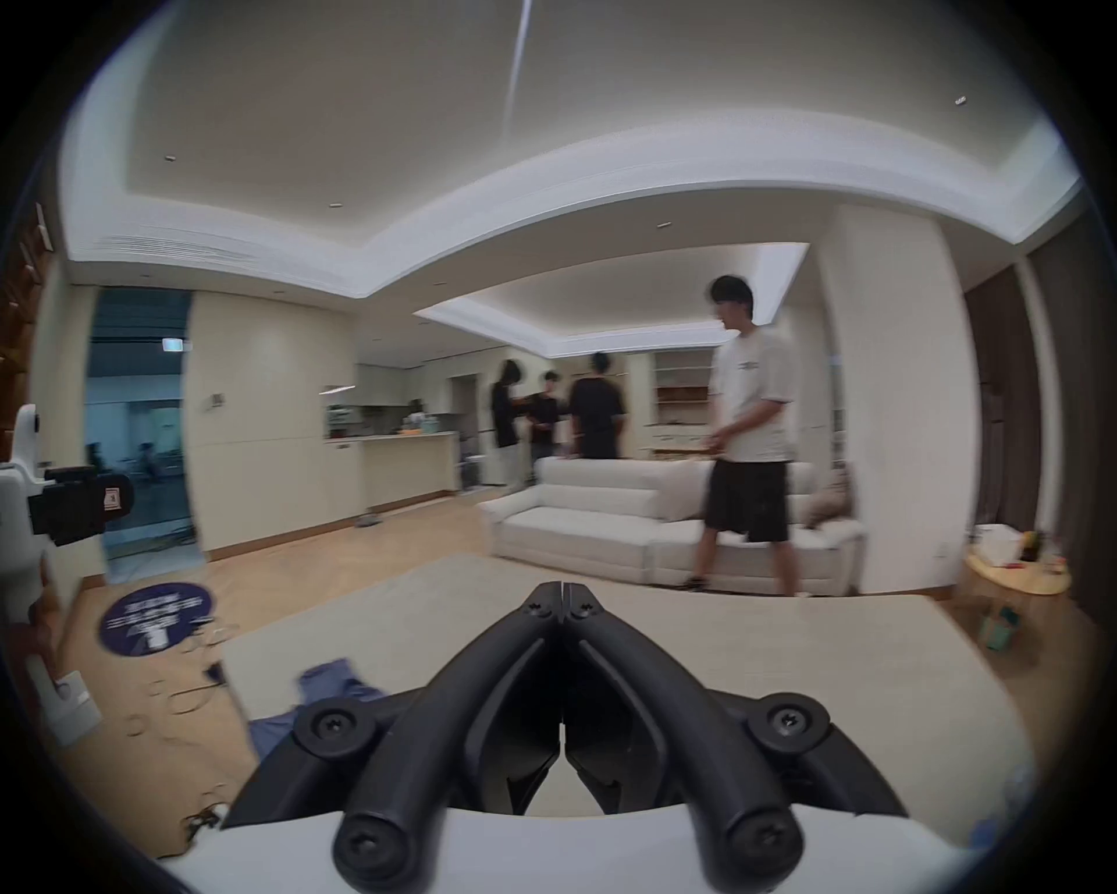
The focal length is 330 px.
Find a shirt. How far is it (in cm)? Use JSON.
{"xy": [595, 398], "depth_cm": 281.5}
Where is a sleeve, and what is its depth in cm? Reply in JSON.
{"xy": [777, 371], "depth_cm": 118.7}
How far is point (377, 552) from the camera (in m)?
2.578
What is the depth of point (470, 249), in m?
2.114
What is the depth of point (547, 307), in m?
4.452
